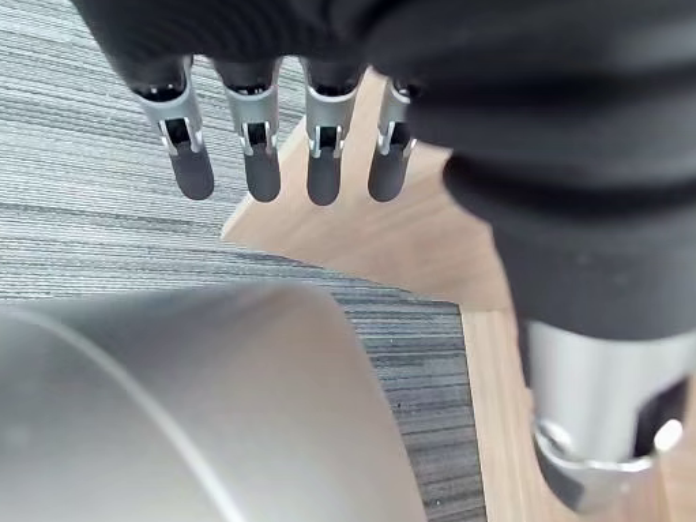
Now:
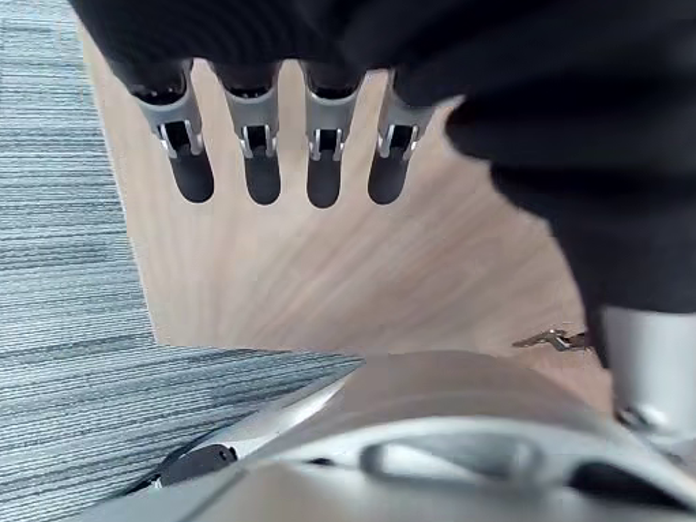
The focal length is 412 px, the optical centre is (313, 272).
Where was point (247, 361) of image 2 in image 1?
[284, 268]
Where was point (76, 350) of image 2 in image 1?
[140, 224]
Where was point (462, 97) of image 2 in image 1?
on the gripper
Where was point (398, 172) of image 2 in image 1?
on the gripper
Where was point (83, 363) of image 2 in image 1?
[146, 236]
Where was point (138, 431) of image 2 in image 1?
hidden
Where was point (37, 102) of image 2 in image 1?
out of view
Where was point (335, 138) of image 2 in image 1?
on the gripper
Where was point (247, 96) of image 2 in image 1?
on the gripper
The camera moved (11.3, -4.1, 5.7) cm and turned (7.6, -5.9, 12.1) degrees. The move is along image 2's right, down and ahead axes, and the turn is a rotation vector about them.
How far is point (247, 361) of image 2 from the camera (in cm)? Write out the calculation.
Same point in image 1: (284, 268)
Lens distortion: small
Corrected for the turn = (284, 268) rotated by (-7.6, 5.9, -12.1) degrees = (332, 324)
Shift in x = 332 - 247 = 85 px
Pixels from centre = 332 - 313 = 19 px
Depth = (focal length * move right - pixels from centre * move ahead) / shift = (412 * 11.3 - 19 * 5.7) / 85 = (4655.6 - 108.3) / 85 = 4547.3 / 85 = 53.5 cm
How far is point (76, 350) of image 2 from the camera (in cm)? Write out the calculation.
Same point in image 1: (140, 224)
Lens distortion: small
Corrected for the turn = (140, 224) rotated by (-7.6, 5.9, -12.1) degrees = (188, 311)
Shift in x = 188 - 76 = 112 px
Pixels from centre = 188 - 313 = -125 px
Depth = (focal length * move right - pixels from centre * move ahead) / shift = (412 * 11.3 - (-125) * 5.7) / 112 = (4655.6 - (-712.5)) / 112 = 5368.1 / 112 = 47.9 cm
